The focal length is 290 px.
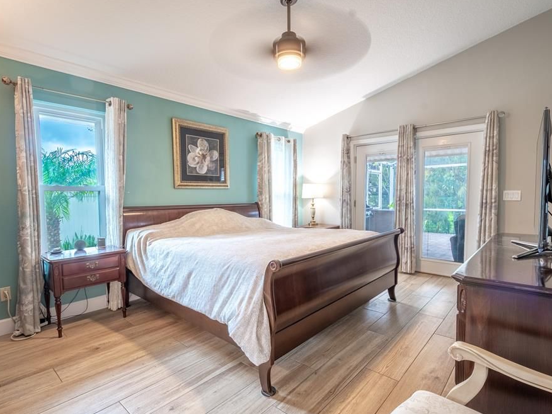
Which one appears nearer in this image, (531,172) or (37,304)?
(37,304)

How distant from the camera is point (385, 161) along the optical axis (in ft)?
15.9

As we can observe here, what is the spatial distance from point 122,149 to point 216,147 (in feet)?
4.53

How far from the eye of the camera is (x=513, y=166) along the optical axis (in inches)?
148

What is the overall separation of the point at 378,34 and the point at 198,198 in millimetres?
2858

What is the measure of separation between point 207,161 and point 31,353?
272 centimetres

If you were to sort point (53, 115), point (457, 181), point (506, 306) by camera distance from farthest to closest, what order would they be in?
point (457, 181) > point (53, 115) > point (506, 306)

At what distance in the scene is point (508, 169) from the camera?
3.80 meters

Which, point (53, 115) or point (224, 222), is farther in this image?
point (224, 222)

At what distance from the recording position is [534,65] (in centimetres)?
357

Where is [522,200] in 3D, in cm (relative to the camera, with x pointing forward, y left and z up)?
(372, -303, 9)

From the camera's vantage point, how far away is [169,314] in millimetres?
2971

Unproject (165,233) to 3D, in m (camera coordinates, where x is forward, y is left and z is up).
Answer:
(3.02, 1.16, -0.28)

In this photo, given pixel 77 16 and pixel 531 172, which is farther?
pixel 531 172

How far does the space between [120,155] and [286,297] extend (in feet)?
7.63

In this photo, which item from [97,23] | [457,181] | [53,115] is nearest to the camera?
[97,23]

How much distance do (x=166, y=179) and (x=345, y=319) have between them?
8.57 ft

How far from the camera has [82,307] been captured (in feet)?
9.67

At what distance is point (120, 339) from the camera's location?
2442 mm

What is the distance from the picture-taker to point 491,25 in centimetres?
353

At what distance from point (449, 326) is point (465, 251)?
1.90m

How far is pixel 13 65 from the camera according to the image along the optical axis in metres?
2.49

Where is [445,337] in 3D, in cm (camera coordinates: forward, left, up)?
(252, -143, -110)
